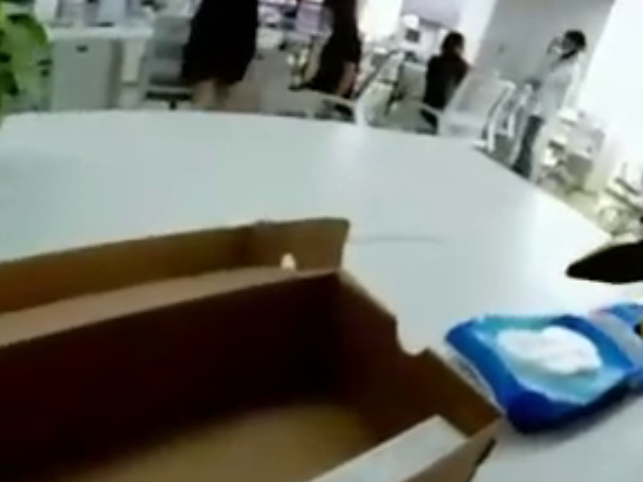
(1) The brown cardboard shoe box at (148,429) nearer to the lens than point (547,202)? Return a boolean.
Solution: True
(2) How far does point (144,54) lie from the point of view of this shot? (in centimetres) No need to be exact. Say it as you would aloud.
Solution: Two hundred eighty-three centimetres
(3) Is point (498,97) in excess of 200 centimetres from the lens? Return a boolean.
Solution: True
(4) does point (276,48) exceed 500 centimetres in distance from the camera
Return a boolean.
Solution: False
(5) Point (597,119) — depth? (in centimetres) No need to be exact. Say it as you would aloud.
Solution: Four hundred twenty-three centimetres
